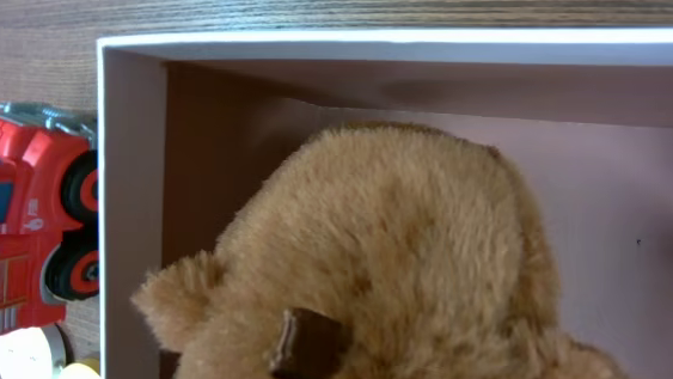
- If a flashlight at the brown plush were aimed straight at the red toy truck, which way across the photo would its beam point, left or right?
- Left
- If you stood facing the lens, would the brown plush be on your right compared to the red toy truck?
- No
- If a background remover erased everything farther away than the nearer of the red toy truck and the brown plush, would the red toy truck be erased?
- Yes
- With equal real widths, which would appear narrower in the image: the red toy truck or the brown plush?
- The red toy truck
